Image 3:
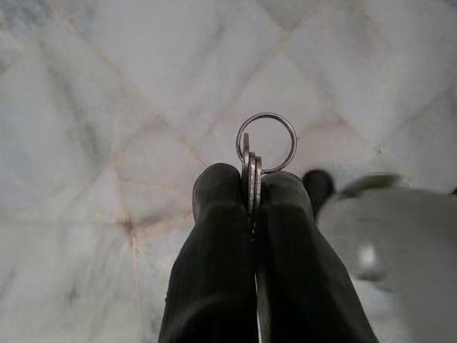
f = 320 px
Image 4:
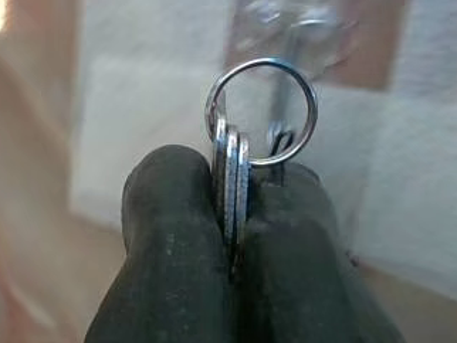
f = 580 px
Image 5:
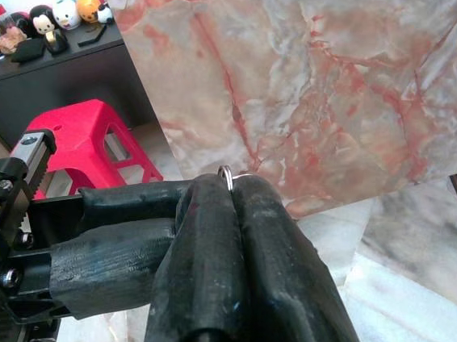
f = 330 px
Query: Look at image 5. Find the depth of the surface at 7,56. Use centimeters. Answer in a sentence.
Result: In camera coordinates, the surface at 7,56 has a depth of 122.4 centimeters.
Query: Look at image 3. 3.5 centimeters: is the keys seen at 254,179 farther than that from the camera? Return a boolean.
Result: True
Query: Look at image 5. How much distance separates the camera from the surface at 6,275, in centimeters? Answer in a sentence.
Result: The distance between the camera and the surface at 6,275 comes out to 9.3 centimeters.
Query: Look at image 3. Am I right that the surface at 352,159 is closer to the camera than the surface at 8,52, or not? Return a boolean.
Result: True
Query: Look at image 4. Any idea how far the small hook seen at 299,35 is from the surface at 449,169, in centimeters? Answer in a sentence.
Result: The surface at 449,169 lies at a distance from the small hook seen at 299,35 of about 3.4 centimeters.
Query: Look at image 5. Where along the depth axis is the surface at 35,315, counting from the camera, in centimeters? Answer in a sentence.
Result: Looking through the camera, the surface at 35,315 is about 9.7 centimeters away.
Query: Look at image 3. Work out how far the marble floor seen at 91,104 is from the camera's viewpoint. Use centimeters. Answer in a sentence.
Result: From the lens, the marble floor seen at 91,104 is about 69.3 centimeters away.
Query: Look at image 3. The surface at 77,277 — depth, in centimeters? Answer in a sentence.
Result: The surface at 77,277 is at a depth of 73.0 centimeters.
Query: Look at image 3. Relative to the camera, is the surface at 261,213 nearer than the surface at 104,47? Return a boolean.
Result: True
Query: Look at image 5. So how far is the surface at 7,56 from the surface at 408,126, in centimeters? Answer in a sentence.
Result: The straight-line distance between the surface at 7,56 and the surface at 408,126 is 137.8 centimeters.
